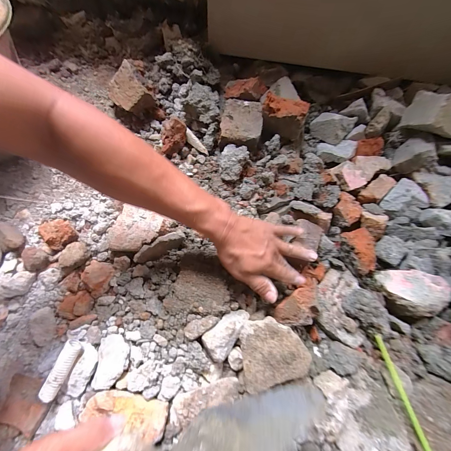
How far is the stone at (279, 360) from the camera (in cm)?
32.1
